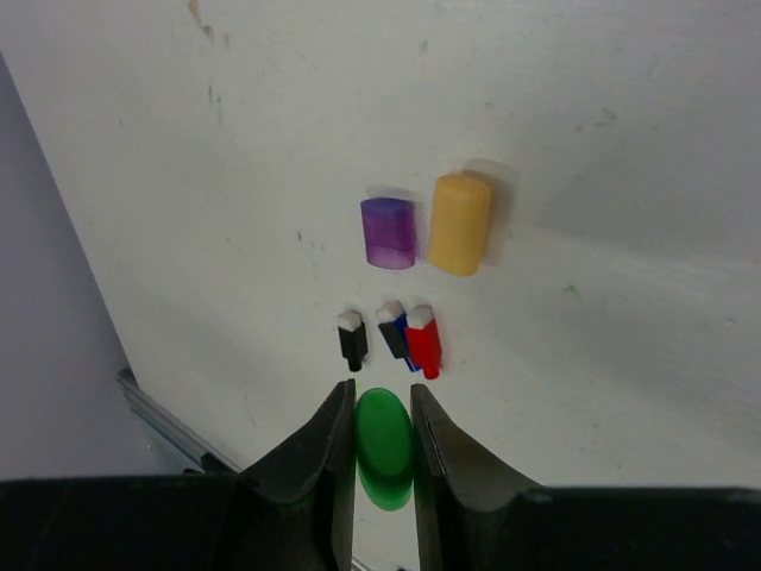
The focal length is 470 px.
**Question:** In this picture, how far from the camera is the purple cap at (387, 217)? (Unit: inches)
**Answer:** roughly 8.5 in

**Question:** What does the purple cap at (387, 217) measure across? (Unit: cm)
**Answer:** roughly 2.5 cm

